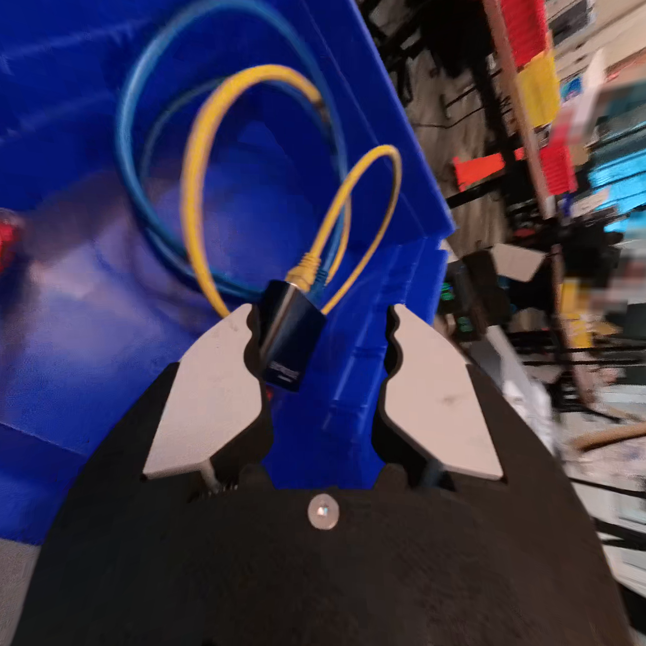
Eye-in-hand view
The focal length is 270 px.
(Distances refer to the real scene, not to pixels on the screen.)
- straight-line distance the spot at pixel x=142, y=292 to the spot at pixel x=639, y=8: 841.3 cm
- the spot at pixel x=139, y=231 depth: 16.2 cm
- the spot at pixel x=639, y=8 depth (from camera): 438.4 cm
- Euclidean distance the spot at pixel x=139, y=231 to the spot at pixel x=474, y=29: 156.9 cm
